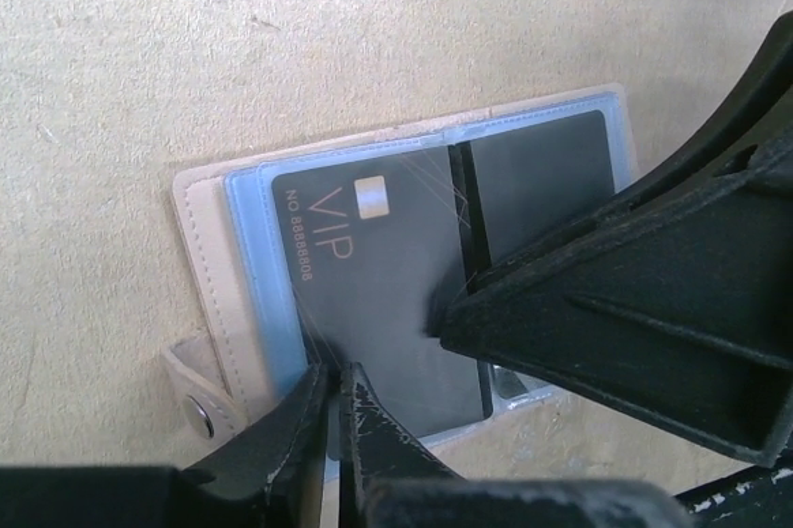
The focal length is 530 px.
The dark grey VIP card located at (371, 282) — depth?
It's 158 millimeters away.

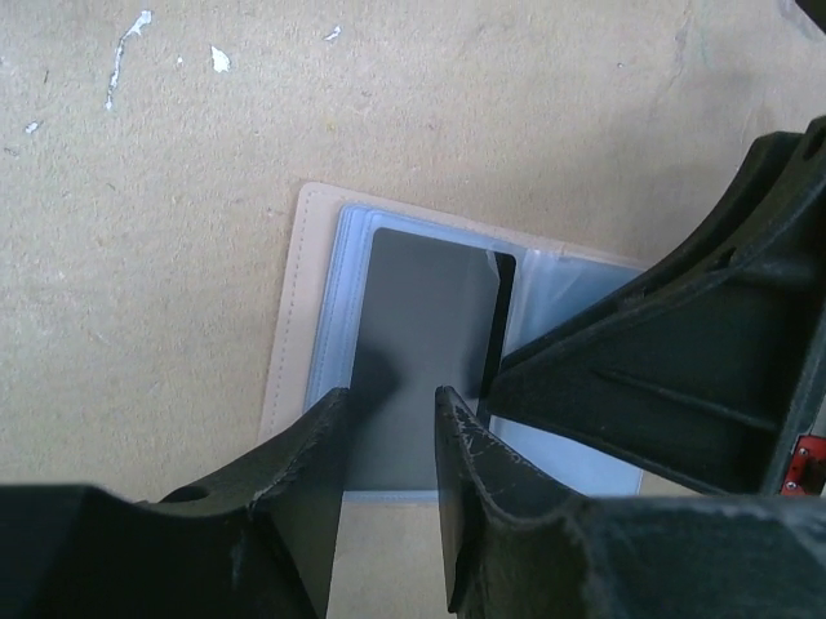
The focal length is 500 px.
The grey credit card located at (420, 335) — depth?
It's 175 millimeters away.

